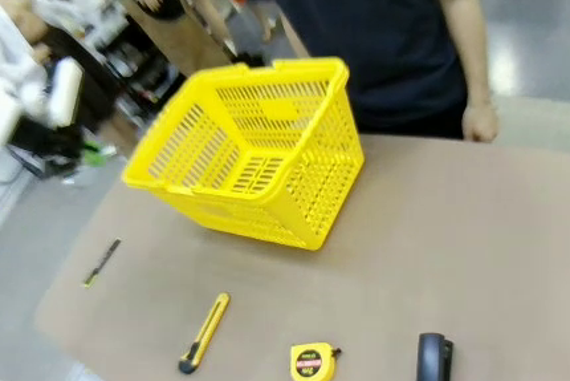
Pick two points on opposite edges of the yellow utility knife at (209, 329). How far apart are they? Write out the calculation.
Actual span ≈ 14.1 cm
Opposite edges: (184, 372), (229, 296)
Span in pixels = √((229 - 184)² + (372 - 296)²) = 88 px
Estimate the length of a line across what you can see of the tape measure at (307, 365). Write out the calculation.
Actual span ≈ 6.0 cm
Opposite edges: (290, 365), (334, 365)
Span in pixels = 334 - 290 = 44 px
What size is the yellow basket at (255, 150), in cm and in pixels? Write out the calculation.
Actual span ≈ 30.4 cm
Opposite edges: (213, 227), (296, 61)
Span in pixels = √((296 - 213)² + (227 - 61)²) = 186 px
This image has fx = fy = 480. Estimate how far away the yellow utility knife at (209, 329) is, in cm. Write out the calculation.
Distance from the camera = focal length · actual span / span in pixels = 480 · 14.1 / 88 = 76.9 cm
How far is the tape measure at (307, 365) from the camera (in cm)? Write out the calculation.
Distance from the camera = focal length · actual span / span in pixels = 480 · 6.0 / 44 = 65.5 cm
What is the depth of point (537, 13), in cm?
214.2
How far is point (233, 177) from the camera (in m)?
0.919
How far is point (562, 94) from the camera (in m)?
1.816
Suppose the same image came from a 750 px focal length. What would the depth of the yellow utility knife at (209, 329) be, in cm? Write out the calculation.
Distance from the camera = focal length · actual span / span in pixels = 750 · 14.1 / 88 = 120.2 cm
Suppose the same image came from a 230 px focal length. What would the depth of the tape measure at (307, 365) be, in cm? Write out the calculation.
Distance from the camera = focal length · actual span / span in pixels = 230 · 6.0 / 44 = 31.4 cm
